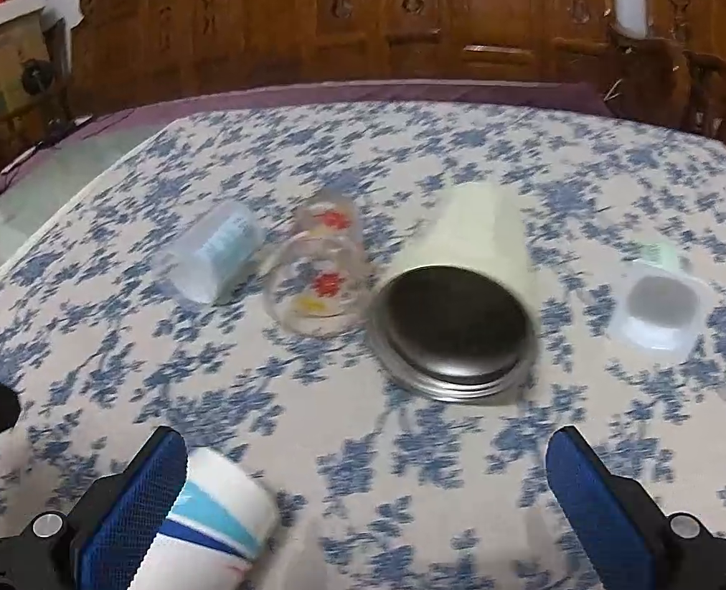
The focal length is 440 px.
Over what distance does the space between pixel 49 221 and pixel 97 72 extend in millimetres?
1452

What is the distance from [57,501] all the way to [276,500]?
150 millimetres

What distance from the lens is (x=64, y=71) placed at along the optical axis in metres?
1.537

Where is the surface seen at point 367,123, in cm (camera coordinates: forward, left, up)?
(59.9, -0.6, 24.6)

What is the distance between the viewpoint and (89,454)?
0.769 feet

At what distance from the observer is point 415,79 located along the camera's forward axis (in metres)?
1.174

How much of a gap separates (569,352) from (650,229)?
0.641ft

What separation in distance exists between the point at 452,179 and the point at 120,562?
43.8 cm

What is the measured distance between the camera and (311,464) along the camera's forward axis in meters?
0.224

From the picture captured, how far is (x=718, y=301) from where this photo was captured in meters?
0.273

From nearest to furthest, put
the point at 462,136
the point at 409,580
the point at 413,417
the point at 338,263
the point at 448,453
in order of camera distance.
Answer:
1. the point at 409,580
2. the point at 448,453
3. the point at 413,417
4. the point at 338,263
5. the point at 462,136

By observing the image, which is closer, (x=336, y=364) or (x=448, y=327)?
(x=448, y=327)

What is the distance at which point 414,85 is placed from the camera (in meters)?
1.108

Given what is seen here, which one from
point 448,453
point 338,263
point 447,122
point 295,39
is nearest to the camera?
point 448,453

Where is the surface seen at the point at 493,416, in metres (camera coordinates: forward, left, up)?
(0.233, -0.073, -0.068)

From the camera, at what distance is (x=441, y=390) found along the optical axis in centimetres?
24.4

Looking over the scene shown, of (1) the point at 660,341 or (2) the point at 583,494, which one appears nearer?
(2) the point at 583,494

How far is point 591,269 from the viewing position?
1.043ft

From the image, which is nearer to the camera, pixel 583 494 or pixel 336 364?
pixel 583 494

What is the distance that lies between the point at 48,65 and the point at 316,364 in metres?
1.972

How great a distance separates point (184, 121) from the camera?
73.6 centimetres

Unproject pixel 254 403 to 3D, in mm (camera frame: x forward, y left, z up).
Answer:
(258, 66, -66)

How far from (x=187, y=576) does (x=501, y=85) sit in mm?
1239
